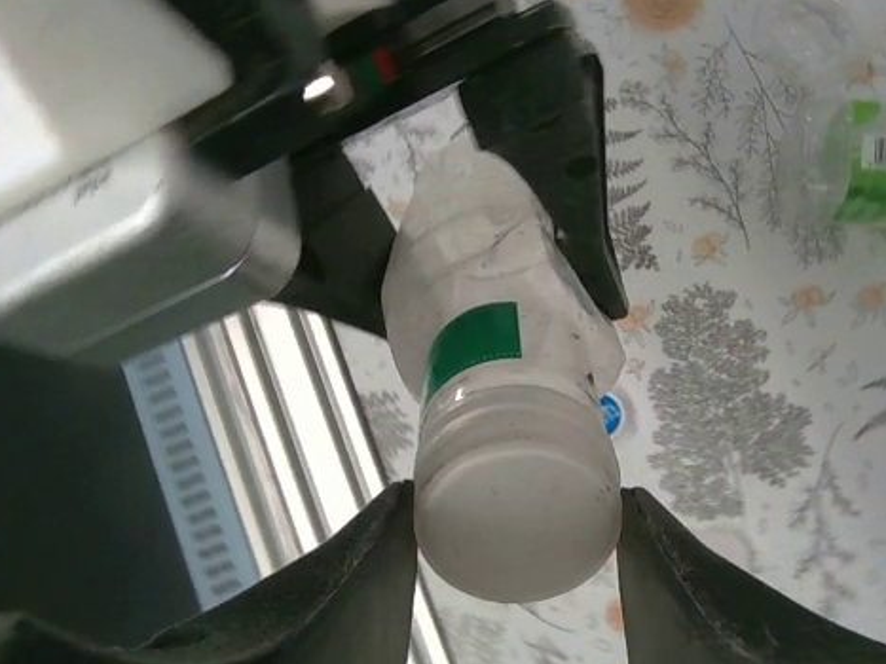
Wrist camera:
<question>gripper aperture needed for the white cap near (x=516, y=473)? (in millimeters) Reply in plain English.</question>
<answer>Width-wise, the white cap near (x=516, y=473) comes in at 37 millimeters.</answer>
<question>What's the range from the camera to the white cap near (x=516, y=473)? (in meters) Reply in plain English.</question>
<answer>The white cap near (x=516, y=473) is at a depth of 0.131 meters.</answer>
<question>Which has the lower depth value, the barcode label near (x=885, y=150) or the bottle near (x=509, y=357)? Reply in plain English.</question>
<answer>For the barcode label near (x=885, y=150) versus the bottle near (x=509, y=357), closer to the camera is the bottle.</answer>
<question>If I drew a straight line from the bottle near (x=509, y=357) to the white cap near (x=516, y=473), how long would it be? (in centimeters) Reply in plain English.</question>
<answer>The direct distance between the bottle near (x=509, y=357) and the white cap near (x=516, y=473) works out to 3.0 centimeters.</answer>
